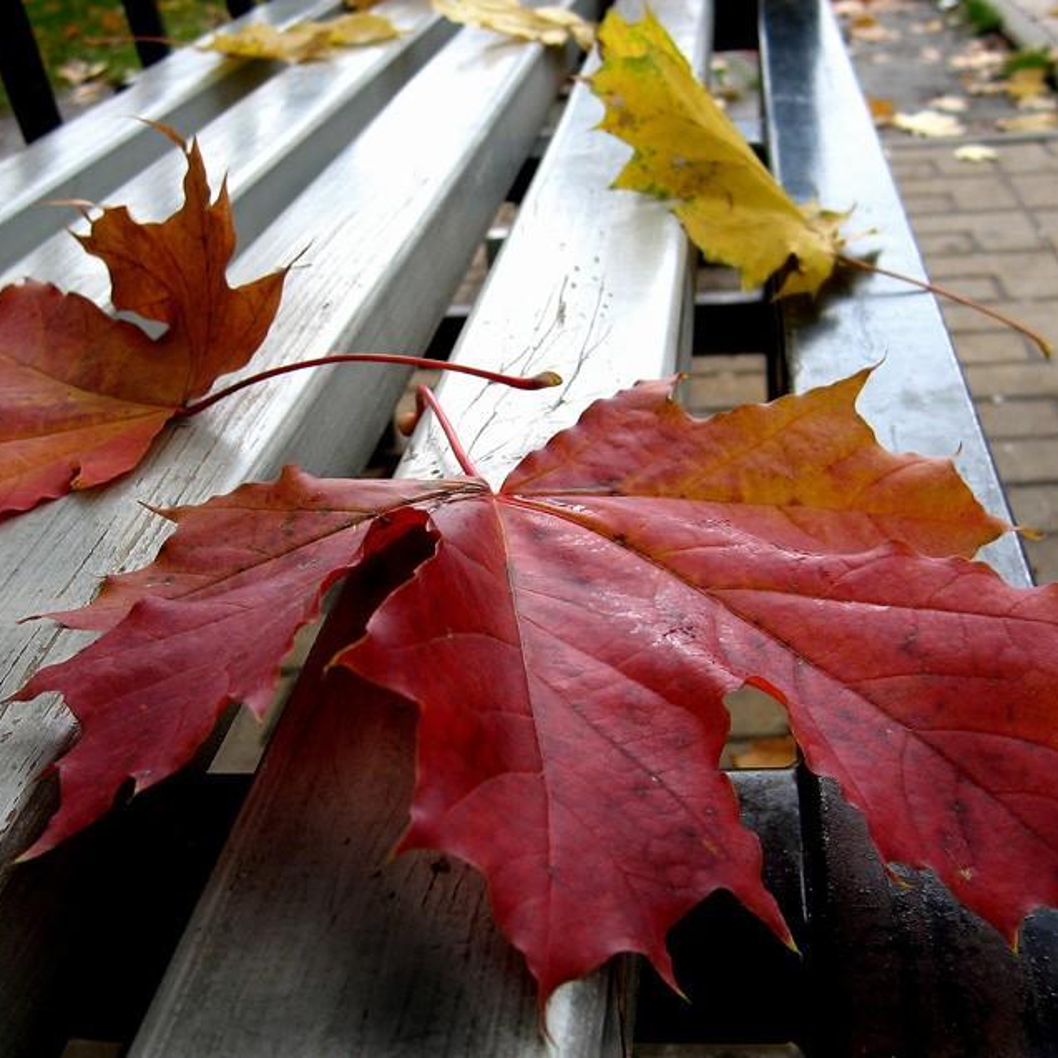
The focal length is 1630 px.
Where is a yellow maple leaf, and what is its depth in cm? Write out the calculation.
Pixel: (706, 165)
Opposite edges: (600, 32), (816, 291)
Span in the image = √((816 - 600)² + (291 - 32)²) = 337 px
True span ≈ 9.0 cm
Distance from the camera = focal length · true span / span in the image = 1630 · 9.0 / 337 = 43.5 cm
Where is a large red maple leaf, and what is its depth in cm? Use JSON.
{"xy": [645, 665], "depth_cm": 25.3}
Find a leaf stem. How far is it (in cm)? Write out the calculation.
Pixel: (379, 359)
Opposite edges: (180, 412), (555, 372)
Span in the image = √((555 - 180)² + (412 - 372)²) = 377 px
True span ≈ 7.5 cm
Distance from the camera = focal length · true span / span in the image = 1630 · 7.5 / 377 = 32.4 cm
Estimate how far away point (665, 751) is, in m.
0.244
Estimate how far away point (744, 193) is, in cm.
43.9
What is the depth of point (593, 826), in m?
0.236
